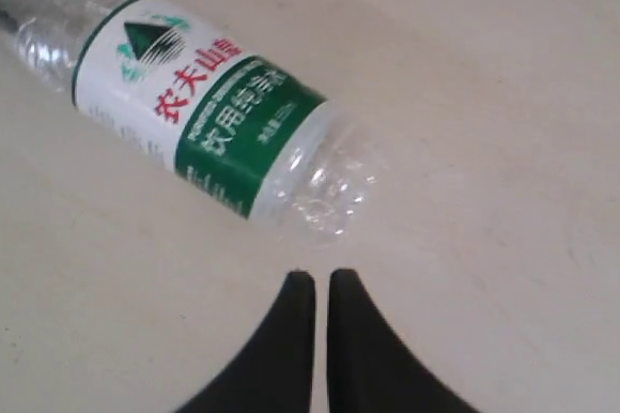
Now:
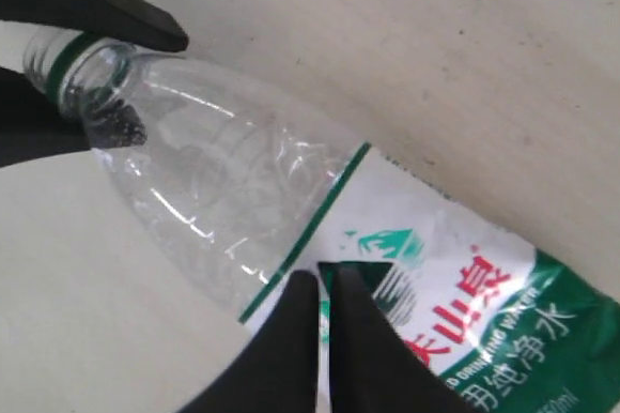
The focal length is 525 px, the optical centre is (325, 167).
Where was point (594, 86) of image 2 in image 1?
out of view
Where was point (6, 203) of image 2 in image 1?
out of view
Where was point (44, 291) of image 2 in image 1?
out of view
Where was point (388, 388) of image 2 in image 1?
on the gripper
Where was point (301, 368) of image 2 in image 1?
on the gripper
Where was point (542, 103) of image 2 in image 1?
out of view
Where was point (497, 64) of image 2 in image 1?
out of view
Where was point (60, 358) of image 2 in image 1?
out of view
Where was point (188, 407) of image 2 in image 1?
on the gripper
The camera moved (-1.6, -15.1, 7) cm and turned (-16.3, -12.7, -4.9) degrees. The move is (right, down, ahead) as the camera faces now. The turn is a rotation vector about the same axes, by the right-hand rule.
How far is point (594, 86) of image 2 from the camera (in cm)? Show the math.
Match in image 1: out of view, so can't triangulate
Estimated depth ≈ 16.0 cm
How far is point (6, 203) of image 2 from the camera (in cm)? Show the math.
Match in image 1: out of view, so can't triangulate
Estimated depth ≈ 23.6 cm
